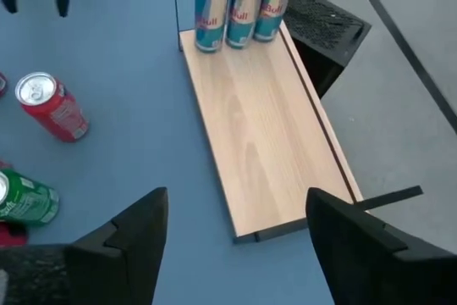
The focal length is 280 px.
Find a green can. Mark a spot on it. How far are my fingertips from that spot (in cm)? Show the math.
Where the fingertips would meet: at (241, 201), depth ≈ 10.9 cm
Green can: at (3, 196), depth ≈ 32.5 cm
Ahead = object depth − fingertip depth = 32.5 − 10.9 = 21.6 cm
Right of the fingertips ≈ -26.3 cm
Down from the fingertips ≈ 3.2 cm
Distance = √(ahead² + right² + down²) = √(21.6² + (-26.3)² + 3.2²) = 34.2 cm
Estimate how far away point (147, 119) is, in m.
0.507
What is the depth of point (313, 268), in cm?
43.6
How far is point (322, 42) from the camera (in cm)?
96.2
